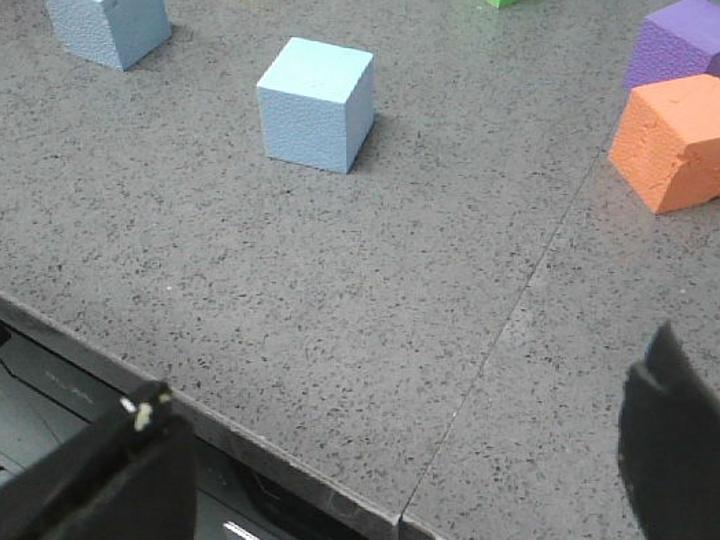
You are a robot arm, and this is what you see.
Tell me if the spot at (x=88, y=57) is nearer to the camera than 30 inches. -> Yes
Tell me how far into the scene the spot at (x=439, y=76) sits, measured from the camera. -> 20.9 inches
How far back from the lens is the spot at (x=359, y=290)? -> 15.5 inches
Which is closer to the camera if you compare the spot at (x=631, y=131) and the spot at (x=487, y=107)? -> The spot at (x=631, y=131)
